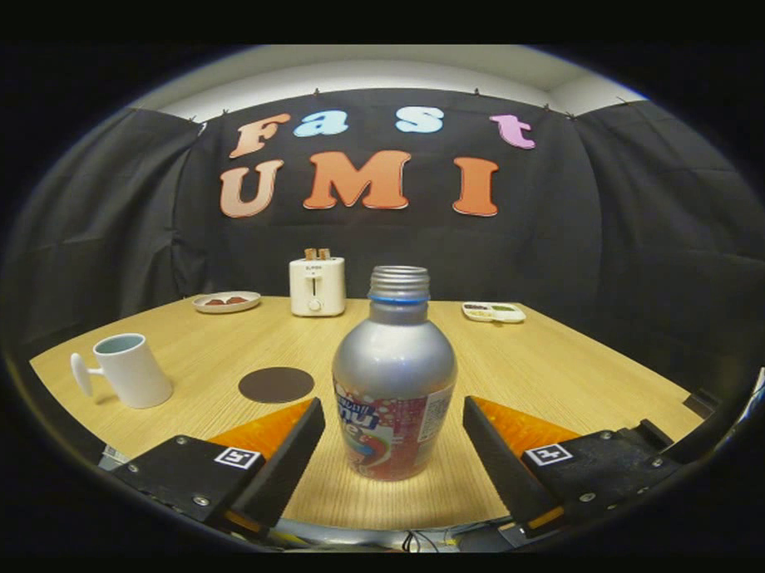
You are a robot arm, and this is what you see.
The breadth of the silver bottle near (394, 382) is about 7 cm.
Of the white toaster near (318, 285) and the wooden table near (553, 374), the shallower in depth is the wooden table.
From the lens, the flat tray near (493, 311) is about 68 cm away.
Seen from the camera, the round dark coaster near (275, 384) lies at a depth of 31 cm.
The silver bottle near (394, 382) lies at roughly 13 cm from the camera.
